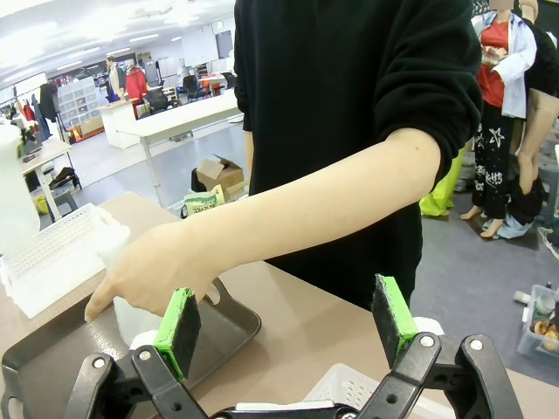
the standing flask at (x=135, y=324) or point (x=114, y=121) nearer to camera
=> The nearer one is the standing flask at (x=135, y=324).
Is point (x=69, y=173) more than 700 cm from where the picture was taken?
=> No.
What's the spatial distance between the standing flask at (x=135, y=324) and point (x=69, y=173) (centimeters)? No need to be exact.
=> Estimated: 382 cm.
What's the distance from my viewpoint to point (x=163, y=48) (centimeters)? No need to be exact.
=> Looks like 534 cm.
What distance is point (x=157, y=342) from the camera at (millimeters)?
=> Point (x=157, y=342) sits about 99 mm away.
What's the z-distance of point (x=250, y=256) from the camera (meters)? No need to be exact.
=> It's 0.27 m away.
